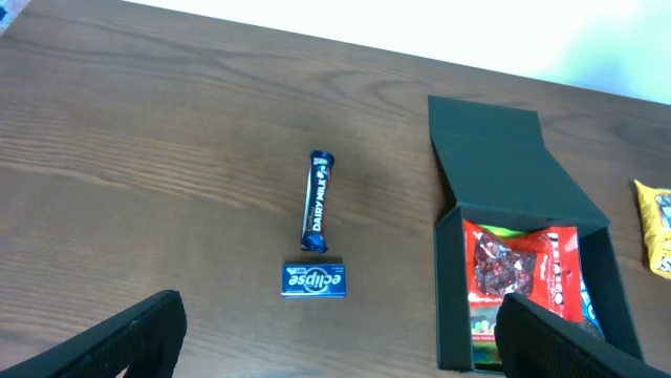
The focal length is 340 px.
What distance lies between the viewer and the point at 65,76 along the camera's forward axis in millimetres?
522

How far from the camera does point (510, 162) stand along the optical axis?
51.1 centimetres

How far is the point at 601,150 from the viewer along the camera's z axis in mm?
581

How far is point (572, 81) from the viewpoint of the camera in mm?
643

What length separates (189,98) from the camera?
53.0cm

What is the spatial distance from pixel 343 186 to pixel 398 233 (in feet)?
0.338

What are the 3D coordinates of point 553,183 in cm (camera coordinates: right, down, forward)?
(30.7, -0.9, 48.2)

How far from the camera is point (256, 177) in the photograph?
0.484 m

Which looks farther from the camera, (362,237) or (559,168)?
(559,168)

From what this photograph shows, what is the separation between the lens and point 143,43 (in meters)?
0.567

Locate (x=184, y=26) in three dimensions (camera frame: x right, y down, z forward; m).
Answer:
(-0.271, -0.285, 0.594)

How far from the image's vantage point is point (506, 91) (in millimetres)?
615

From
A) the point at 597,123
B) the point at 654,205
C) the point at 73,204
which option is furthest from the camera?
the point at 597,123

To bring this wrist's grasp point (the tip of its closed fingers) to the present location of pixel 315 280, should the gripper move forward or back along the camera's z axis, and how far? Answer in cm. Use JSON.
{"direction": "forward", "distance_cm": 31.4}

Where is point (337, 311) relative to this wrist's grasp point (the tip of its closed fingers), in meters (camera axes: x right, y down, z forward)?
(0.000, 0.116, 0.324)

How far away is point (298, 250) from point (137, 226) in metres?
0.208

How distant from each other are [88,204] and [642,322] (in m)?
0.755

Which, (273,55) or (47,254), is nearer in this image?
(47,254)

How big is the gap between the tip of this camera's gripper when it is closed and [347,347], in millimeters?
344

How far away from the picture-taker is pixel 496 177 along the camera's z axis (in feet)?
1.539

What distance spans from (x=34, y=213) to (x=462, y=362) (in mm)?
541

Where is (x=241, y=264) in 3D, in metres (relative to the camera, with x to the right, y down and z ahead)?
(-0.122, 0.094, 0.430)

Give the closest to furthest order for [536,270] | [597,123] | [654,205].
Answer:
[536,270], [654,205], [597,123]

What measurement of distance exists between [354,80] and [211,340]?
0.446 meters

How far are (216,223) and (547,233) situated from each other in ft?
1.385

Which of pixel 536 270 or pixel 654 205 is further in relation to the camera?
pixel 654 205

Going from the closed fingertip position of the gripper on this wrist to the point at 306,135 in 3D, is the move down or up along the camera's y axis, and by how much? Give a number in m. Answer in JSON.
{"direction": "up", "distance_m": 0.115}
